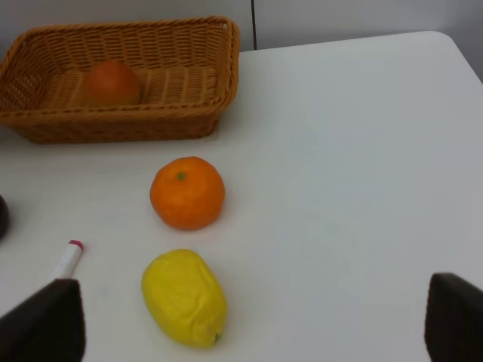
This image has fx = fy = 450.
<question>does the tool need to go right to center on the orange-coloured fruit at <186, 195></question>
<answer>No.</answer>
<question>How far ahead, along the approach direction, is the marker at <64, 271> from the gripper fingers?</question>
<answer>26.2 centimeters from the fingertips.</answer>
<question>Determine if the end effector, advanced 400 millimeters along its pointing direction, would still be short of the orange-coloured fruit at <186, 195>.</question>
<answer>No.</answer>
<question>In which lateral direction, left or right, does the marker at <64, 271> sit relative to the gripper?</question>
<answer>I'd say left.</answer>
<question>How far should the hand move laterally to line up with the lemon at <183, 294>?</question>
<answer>Roughly 4.7 centimeters to the left.</answer>
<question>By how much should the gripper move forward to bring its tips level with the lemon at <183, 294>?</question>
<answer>The lemon at <183, 294> is 19.0 centimeters ahead.</answer>
